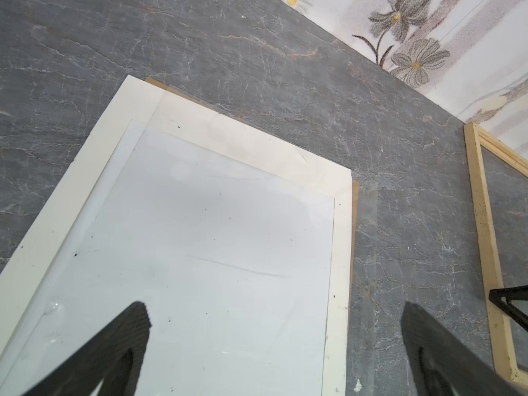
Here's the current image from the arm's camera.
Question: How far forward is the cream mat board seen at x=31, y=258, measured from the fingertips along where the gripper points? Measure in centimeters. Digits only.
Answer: 8.7

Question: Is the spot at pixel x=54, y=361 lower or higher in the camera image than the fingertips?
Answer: lower

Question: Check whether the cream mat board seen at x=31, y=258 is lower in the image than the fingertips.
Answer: no

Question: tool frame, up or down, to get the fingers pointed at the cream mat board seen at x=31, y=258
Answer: down

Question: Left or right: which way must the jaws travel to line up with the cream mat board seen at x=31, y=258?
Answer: left

